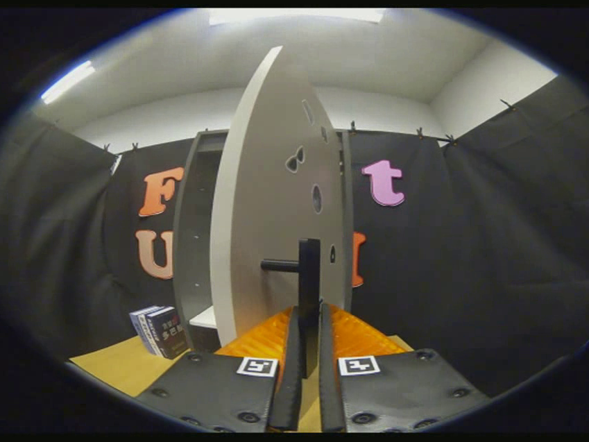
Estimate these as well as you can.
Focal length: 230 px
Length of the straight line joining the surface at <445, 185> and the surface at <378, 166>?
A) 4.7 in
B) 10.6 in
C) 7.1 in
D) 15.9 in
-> D
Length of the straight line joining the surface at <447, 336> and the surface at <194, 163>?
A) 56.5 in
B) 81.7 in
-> A
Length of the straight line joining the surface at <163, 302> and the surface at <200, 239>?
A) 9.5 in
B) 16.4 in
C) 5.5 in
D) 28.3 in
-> D
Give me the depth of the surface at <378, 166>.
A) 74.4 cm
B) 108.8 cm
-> B
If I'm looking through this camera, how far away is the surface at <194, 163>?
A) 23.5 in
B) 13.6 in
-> A
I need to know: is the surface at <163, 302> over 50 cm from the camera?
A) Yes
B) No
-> A
